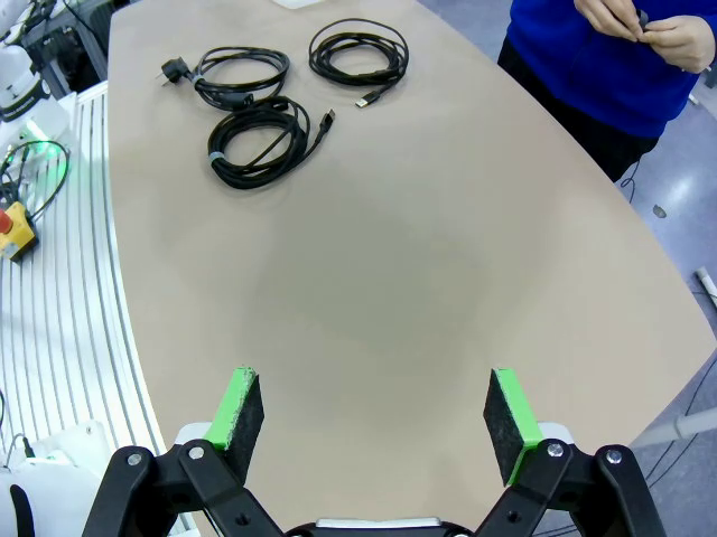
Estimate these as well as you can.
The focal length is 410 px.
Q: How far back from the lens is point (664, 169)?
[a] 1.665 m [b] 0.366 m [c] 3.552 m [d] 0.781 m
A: a
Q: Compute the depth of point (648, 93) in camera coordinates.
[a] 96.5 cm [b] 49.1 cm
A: b
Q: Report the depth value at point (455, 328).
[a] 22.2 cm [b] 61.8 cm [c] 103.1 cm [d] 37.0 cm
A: d
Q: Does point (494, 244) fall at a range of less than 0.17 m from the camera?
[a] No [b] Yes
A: a
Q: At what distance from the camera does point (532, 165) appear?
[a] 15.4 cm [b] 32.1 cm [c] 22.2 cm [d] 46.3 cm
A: d
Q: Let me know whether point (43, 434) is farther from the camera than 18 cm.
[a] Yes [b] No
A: a
